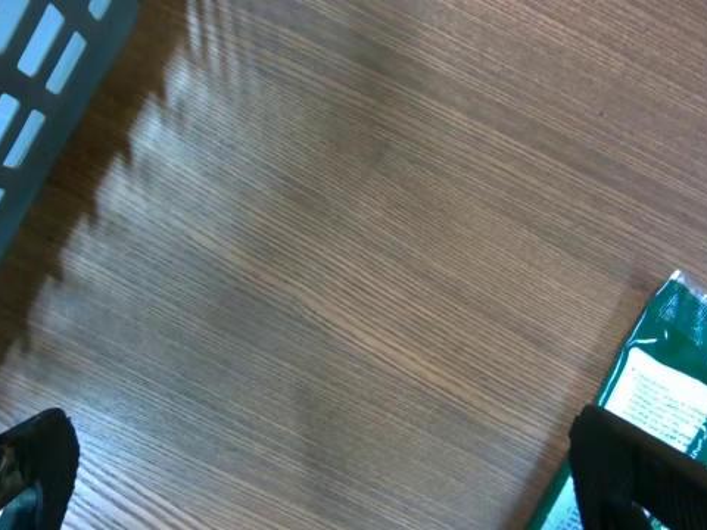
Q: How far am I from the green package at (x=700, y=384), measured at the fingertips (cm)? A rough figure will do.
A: The green package at (x=700, y=384) is 26 cm away.
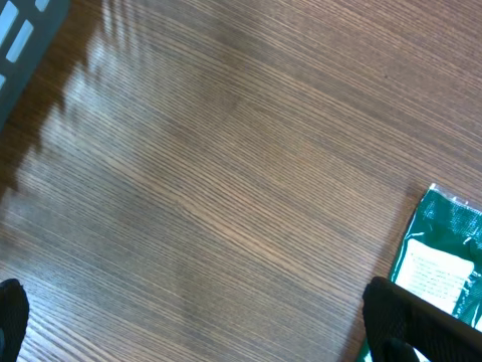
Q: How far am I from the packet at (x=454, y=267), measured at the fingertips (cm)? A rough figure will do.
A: The packet at (x=454, y=267) is 25 cm away.
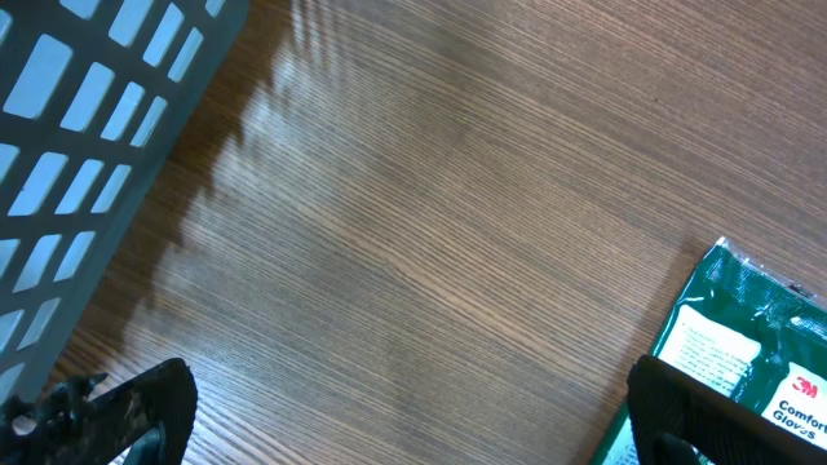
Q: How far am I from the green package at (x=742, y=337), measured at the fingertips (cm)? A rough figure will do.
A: The green package at (x=742, y=337) is 26 cm away.
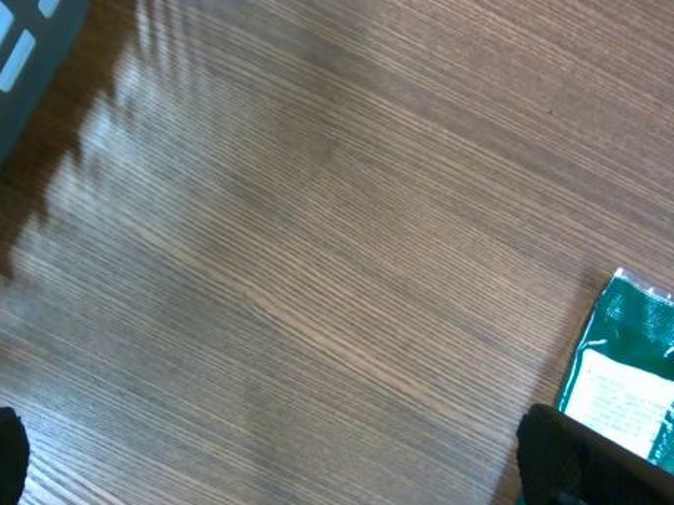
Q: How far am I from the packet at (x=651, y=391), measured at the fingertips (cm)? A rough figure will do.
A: The packet at (x=651, y=391) is 25 cm away.
